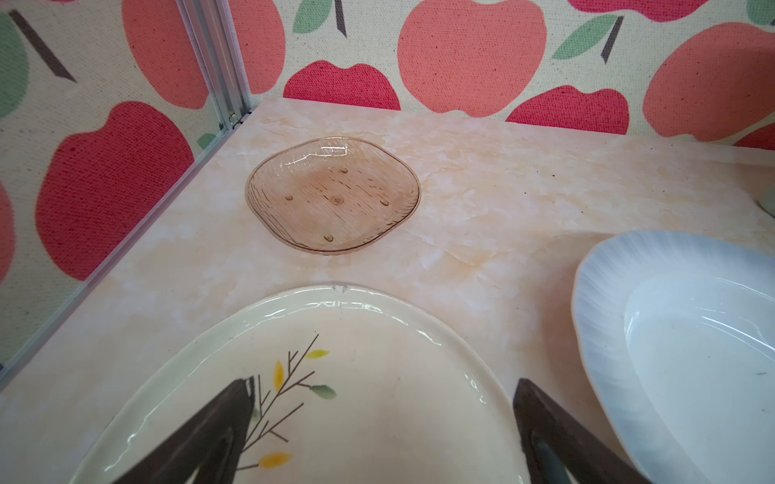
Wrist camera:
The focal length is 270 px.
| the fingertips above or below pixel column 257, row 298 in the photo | below |
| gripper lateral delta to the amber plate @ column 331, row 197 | 2.0 inches to the left |
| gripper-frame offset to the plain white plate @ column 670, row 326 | 8.1 inches to the right / 2.1 inches down / 3.3 inches forward |
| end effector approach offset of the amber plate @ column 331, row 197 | 7.5 inches |
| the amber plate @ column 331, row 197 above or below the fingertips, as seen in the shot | above |
